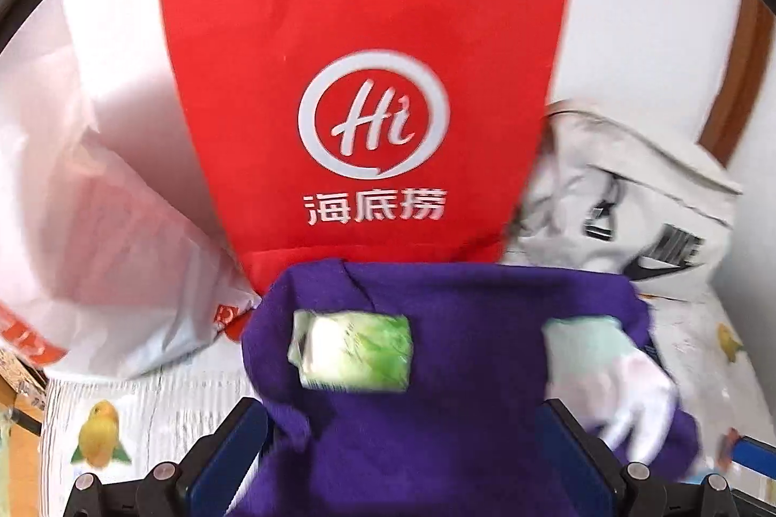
If I put my fingers on the right side of the mint cuff, from the camera's view, are they between the mint cuff and the green tissue pack?
Answer: no
If the mint cuff started tipping sideways toward the green tissue pack, which side of the mint cuff, left or right as the camera sees it, would need a brace?
Answer: left
